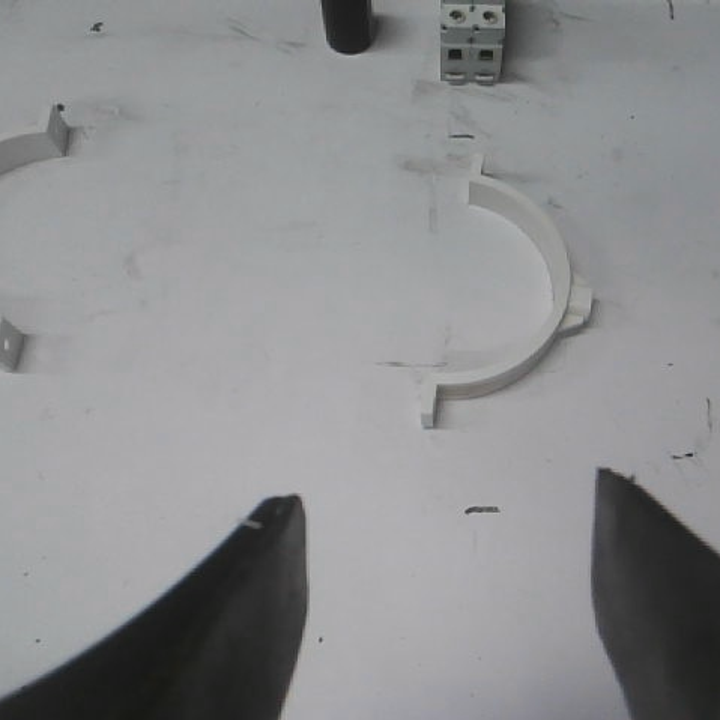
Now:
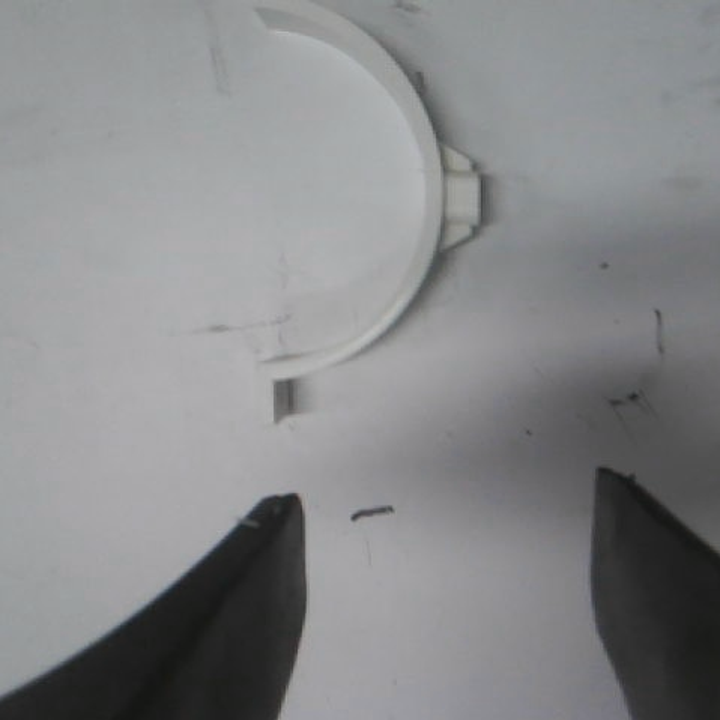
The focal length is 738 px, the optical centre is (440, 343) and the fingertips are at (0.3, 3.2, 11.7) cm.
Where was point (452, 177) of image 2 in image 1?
[576, 286]
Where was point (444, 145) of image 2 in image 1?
[573, 271]
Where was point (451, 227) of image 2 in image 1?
[569, 317]
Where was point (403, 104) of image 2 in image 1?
[546, 251]
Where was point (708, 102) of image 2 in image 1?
out of view
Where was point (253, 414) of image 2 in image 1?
[407, 424]
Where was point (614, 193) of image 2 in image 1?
[678, 321]
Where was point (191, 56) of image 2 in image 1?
[416, 211]
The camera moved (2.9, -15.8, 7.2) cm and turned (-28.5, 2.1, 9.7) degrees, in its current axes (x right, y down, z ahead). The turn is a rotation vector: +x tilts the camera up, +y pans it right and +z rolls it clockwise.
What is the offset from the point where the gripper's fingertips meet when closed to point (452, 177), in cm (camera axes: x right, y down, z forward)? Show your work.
In image 1: (576, 286)
Lens distortion: small
Corrected for the turn = (576, 286) rotated by (28.5, -2.1, -9.7) degrees = (522, -157)
Disparity in y = -157 − 177 = -334 px
Pixels from centre = -157 − 343 = -500 px
Depth = (focal length × move down − pixels from centre × move ahead) ÷ disparity = (738 × (-15.8) − (-500) × 7.2) ÷ (-334) = (-11660.4 − (-3600)) ÷ (-334) = -8060.4 ÷ (-334) = 24.1 cm
Right of the camera = (x − centre x) × depth ÷ focal length = (452 − 440) × 24.1 ÷ 738 = 0.4 cm
Down from the camera = (y − centre y) × depth ÷ focal length = (177 − 343) × 24.1 ÷ 738 = -5.4 cm
From the fingertips = (right, down, depth) − fingertips = (0.4, -5.4, 24.1) − (0.3, 3.2, 11.7) = (0.1, -8.6, 12.4) cm
Between the fingers? no
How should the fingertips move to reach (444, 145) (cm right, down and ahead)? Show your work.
In image 1: (573, 271)
Lens distortion: small
Corrected for the turn = (573, 271) rotated by (28.5, -2.1, -9.7) degrees = (517, -178)
Disparity in y = -178 − 145 = -323 px
Pixels from centre = -178 − 343 = -521 px
Depth = (focal length × move down − pixels from centre × move ahead) ÷ disparity = (738 × (-15.8) − (-521) × 7.2) ÷ (-323) = (-11660.4 − (-3751.2)) ÷ (-323) = -7909.2 ÷ (-323) = 24.5 cm
Right of the camera = (x − centre x) × depth ÷ focal length = (444 − 440) × 24.5 ÷ 738 = 0.1 cm
Down from the camera = (y − centre y) × depth ÷ focal length = (145 − 343) × 24.5 ÷ 738 = -6.6 cm
From the fingertips = (right, down, depth) − fingertips = (0.1, -6.6, 24.5) − (0.3, 3.2, 11.7) = (-0.2, -9.8, 12.8) cm
Between the fingers? no
